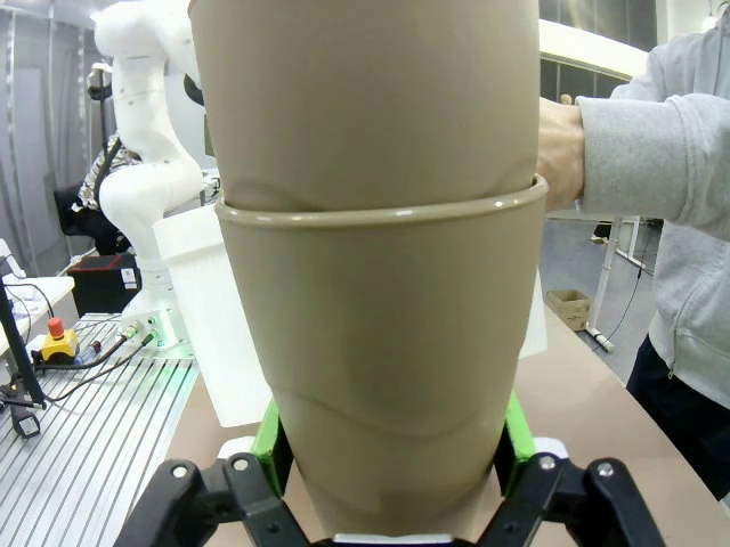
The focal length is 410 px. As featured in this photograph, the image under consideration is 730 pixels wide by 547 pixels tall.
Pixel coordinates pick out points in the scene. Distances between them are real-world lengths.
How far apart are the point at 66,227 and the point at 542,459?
11.089 feet

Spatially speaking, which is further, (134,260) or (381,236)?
(134,260)

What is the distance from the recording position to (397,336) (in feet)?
0.23

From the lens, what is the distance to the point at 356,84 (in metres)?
0.05

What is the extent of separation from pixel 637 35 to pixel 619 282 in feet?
15.38

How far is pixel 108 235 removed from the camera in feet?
8.29

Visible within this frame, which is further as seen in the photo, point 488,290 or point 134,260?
point 134,260

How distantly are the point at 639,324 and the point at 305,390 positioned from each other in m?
3.13

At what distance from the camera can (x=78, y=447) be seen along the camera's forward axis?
54.9 cm

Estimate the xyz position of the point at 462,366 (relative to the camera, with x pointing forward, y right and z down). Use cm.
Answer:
(7.7, 1.9, 1.5)

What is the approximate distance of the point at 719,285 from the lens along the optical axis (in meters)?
0.40

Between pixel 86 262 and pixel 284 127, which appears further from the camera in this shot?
pixel 86 262

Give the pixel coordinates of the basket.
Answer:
[218, 331]

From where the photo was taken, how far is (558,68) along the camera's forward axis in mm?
5219

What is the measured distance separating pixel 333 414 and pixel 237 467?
0.03 meters

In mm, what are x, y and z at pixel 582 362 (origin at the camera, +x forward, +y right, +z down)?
(569, 336, 113)

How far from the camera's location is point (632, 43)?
4.70m

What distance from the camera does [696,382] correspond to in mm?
465
